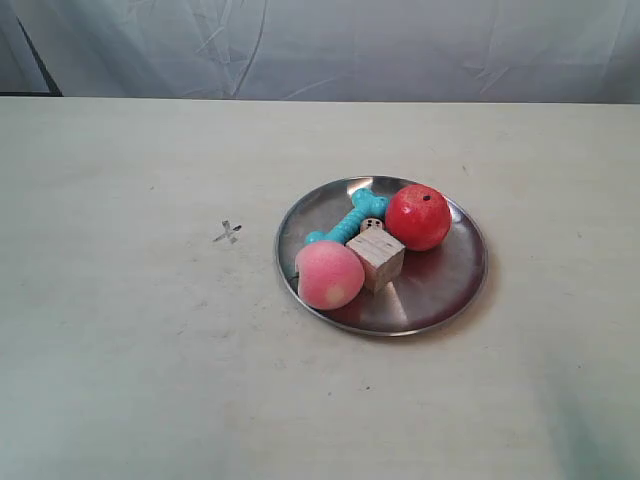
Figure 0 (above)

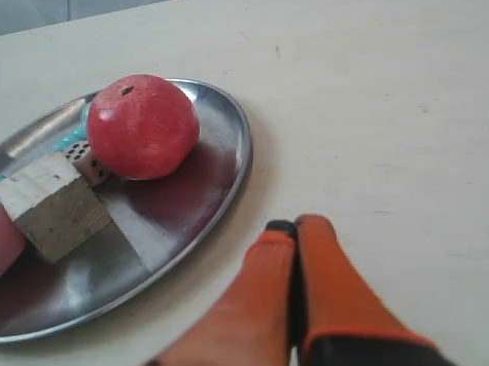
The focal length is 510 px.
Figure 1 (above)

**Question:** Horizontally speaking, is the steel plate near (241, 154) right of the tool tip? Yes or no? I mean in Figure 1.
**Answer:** No

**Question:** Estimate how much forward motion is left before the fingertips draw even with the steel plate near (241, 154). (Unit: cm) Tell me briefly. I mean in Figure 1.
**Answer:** Roughly 26.8cm.

